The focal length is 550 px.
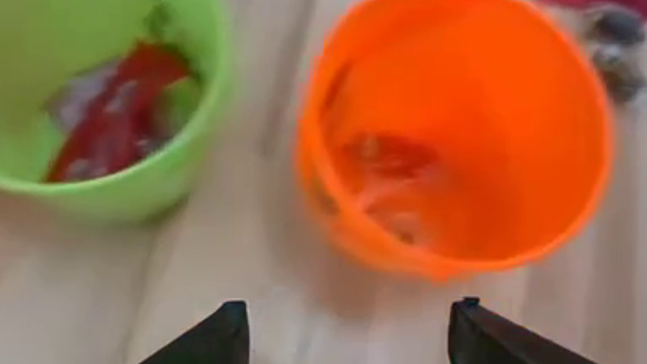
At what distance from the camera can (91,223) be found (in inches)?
13.07

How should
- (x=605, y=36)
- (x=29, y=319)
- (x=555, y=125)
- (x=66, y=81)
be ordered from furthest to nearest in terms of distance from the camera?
1. (x=605, y=36)
2. (x=66, y=81)
3. (x=29, y=319)
4. (x=555, y=125)

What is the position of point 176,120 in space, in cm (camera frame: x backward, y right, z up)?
(-33.9, -9.2, 3.8)

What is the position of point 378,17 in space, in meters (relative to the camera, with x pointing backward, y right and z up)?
(-0.275, 0.026, 0.079)

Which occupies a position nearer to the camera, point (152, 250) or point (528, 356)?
point (528, 356)

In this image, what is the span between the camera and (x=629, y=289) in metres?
0.361

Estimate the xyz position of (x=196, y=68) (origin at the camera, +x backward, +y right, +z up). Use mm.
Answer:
(-329, -76, 67)

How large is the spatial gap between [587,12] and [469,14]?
19.9 centimetres

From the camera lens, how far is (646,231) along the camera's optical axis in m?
0.377

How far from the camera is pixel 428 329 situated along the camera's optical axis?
335mm

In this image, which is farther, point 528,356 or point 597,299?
point 597,299

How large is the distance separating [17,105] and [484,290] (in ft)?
1.018

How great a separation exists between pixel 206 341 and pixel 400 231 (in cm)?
27.3

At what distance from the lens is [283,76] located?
0.383 metres

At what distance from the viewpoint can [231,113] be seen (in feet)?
1.210

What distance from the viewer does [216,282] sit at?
0.329m

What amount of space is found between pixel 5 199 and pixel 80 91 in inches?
3.21

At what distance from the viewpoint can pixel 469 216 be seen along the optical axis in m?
0.341

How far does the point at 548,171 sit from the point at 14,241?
308 mm

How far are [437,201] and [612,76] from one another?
0.170 metres

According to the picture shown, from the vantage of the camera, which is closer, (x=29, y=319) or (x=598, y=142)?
(x=598, y=142)

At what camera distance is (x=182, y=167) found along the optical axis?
271 millimetres

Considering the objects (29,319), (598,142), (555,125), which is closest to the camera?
(598,142)
